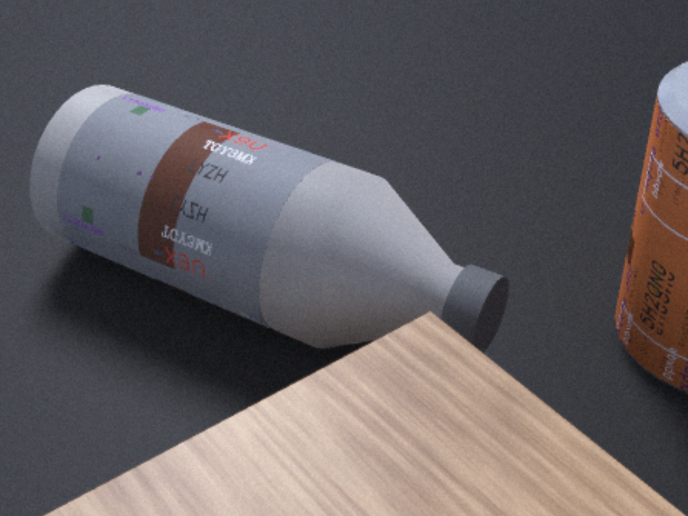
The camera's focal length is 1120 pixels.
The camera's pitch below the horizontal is 38 degrees.
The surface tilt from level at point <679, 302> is 90 degrees.
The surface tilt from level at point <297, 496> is 0 degrees.
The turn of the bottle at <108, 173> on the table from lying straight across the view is 31 degrees.
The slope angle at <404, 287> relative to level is 57 degrees.
